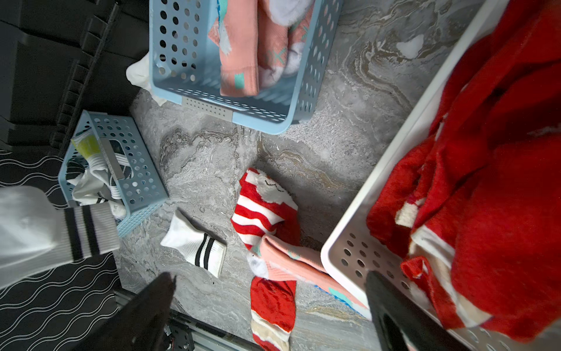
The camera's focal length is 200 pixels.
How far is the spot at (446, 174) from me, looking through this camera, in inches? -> It's 5.5 in away.
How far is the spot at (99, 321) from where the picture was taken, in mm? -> Roughly 636 mm from the viewpoint.
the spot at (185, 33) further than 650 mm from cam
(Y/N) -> N
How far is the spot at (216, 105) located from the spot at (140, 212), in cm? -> It comes to 29.8 cm.
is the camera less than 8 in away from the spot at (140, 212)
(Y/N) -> N
